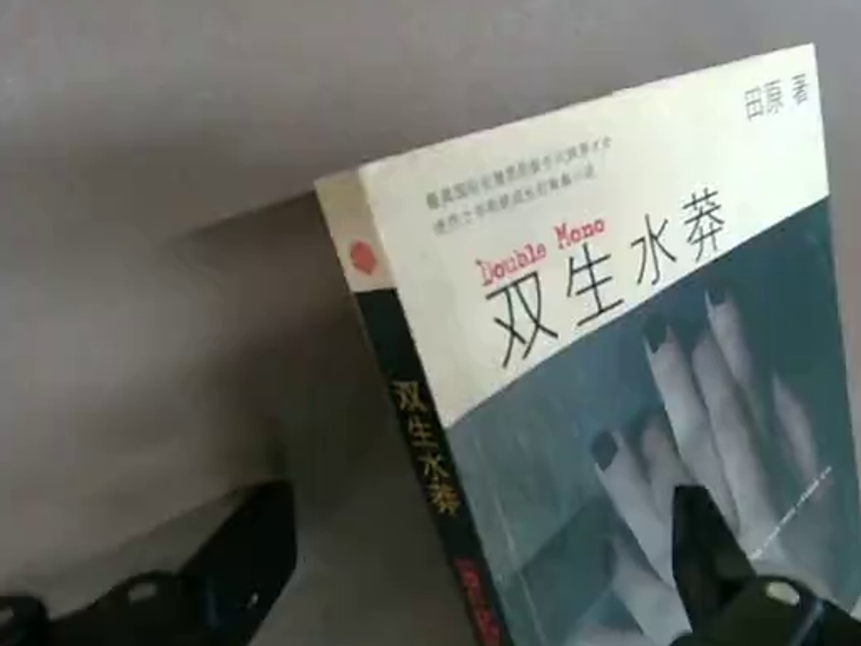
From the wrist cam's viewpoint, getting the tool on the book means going up.
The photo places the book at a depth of 148 mm.
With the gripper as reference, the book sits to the right.
